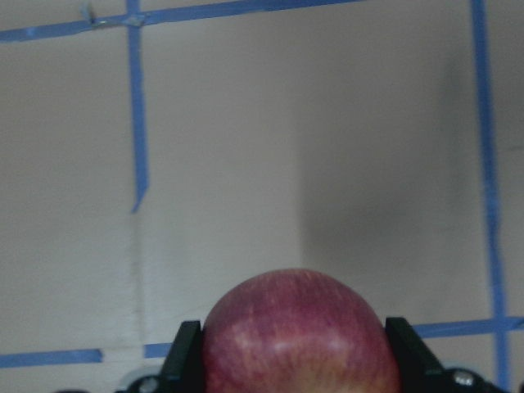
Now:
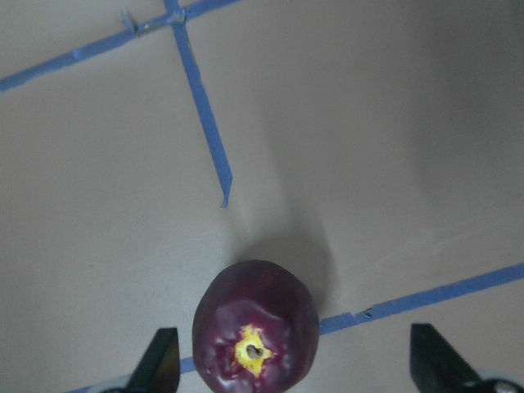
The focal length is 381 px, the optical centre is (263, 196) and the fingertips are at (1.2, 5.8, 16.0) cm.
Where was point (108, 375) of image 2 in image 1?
out of view
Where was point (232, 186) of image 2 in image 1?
[145, 193]
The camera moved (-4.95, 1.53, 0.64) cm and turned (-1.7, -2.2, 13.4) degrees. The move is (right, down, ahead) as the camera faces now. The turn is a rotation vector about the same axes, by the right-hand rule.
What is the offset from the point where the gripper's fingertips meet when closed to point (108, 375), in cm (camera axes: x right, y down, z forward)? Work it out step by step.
Match in image 1: out of view, so can't triangulate
Depth ≈ 28.0 cm
Right of the camera = (x − centre x) × depth / focal length = (108 − 263) × 28.0 / 381 = -11.4 cm
Down from the camera = (y − centre y) × depth / focal length = (375 − 196) × 28.0 / 381 = 13.2 cm
From the fingertips = (right, down, depth) − fingertips = (-11.4, 13.2, 28.0) − (1.2, 5.8, 16.0) = (-12.6, 7.4, 12.0) cm
Would the fingertips close on that exact spot? no
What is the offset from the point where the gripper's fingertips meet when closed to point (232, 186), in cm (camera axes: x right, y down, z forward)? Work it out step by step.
Match in image 1: (145, 193)
Lens distortion: small
Without the rotation = (145, 193) rotated by (1.7, 2.2, -13.4) degrees = (162, 207)
Shift in x = 162 − 232 = -70 px
Pixels from centre = 162 − 263 = -101 px
Depth = (focal length × move right − pixels from centre × move ahead) / shift = (381 × (-4.95) − (-101) × 0.64) / (-70) = (-1885.95 − (-64.64)) / (-70) = -1821.31 / (-70) = 26.0 cm
Right of the camera = (x − centre x) × depth / focal length = (232 − 263) × 26.0 / 381 = -2.1 cm
Down from the camera = (y − centre y) × depth / focal length = (186 − 196) × 26.0 / 381 = -0.7 cm
From the fingertips = (right, down, depth) − fingertips = (-2.1, -0.7, 26.0) − (1.2, 5.8, 16.0) = (-3.3, -6.5, 10.0) cm
Would the fingertips close on that exact spot? no
